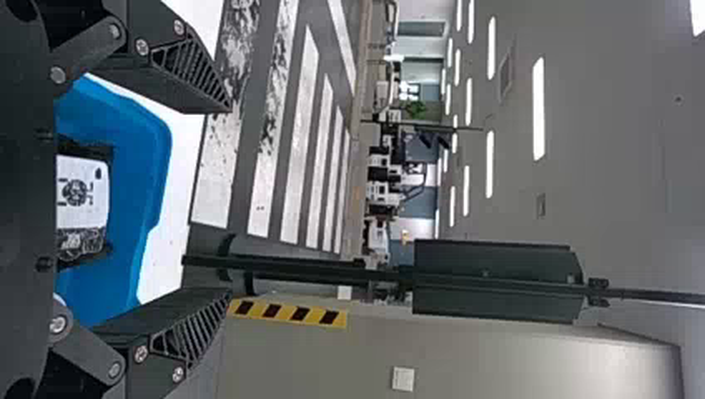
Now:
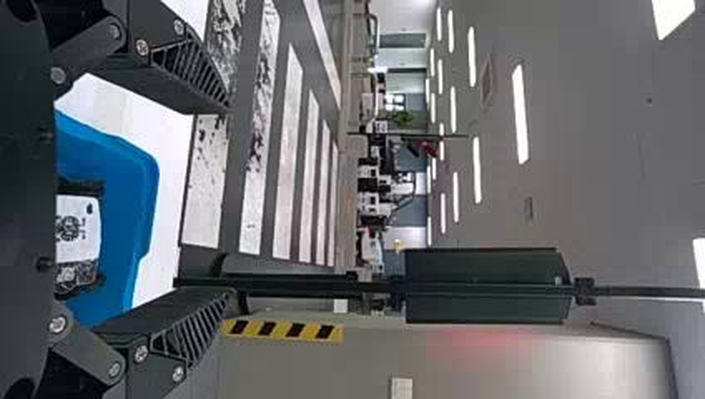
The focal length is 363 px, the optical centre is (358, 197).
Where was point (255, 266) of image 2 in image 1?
[262, 249]
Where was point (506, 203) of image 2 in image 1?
[517, 199]
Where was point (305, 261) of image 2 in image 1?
[312, 247]
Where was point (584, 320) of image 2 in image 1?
[593, 321]
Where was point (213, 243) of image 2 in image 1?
[222, 223]
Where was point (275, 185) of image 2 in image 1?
[285, 169]
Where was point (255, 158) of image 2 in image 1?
[267, 140]
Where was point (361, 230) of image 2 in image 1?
[369, 218]
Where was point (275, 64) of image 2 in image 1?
[291, 45]
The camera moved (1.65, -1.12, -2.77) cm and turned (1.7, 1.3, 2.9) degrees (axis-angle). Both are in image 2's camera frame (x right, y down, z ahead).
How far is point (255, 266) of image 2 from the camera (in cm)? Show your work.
Same point in image 1: (262, 249)
Lens distortion: small
With the camera's turn undone = (262, 249) rotated by (-1.7, -1.3, -2.9) degrees = (256, 265)
Shift in x = 256 − 255 = 1 px, too small to triangulate
Depth ≈ 291.0 cm
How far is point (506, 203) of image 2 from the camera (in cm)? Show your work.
Same point in image 1: (517, 199)
Lens distortion: small
With the camera's turn undone = (517, 199) rotated by (-1.7, -1.3, -2.9) degrees = (507, 202)
Shift in x = 507 − 506 = 1 px, too small to triangulate
Depth ≈ 516.0 cm
